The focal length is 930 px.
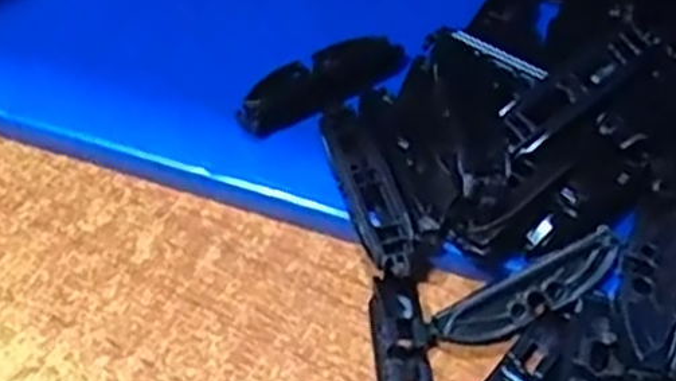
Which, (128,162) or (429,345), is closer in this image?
(429,345)

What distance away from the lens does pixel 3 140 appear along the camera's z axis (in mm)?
411

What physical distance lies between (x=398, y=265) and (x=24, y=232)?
0.507 ft

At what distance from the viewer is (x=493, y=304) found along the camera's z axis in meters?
0.357

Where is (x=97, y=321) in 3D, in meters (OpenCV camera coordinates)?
(-0.093, 0.051, 0.361)

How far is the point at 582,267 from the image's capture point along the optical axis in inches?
14.11

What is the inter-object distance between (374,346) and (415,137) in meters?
0.086

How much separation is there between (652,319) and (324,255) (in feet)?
0.432

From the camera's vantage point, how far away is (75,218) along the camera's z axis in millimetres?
388

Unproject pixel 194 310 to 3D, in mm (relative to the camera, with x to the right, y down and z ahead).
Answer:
(-57, 47, 367)

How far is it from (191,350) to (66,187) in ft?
0.314

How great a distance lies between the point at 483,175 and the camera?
0.336m

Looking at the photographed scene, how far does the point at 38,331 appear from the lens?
1.167 ft

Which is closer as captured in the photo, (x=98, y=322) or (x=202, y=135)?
(x=98, y=322)

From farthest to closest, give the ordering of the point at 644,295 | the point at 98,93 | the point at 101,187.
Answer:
1. the point at 98,93
2. the point at 101,187
3. the point at 644,295

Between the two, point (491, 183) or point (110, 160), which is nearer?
point (491, 183)

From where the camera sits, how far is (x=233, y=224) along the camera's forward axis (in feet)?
1.291

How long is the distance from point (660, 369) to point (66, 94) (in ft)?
1.000

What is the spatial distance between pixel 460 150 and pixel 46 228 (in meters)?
0.173

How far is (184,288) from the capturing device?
0.373 m

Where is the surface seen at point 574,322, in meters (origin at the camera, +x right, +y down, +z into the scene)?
(0.088, 0.049, 0.351)

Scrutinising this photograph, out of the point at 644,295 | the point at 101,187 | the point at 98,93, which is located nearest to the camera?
the point at 644,295

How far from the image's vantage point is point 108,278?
0.372m
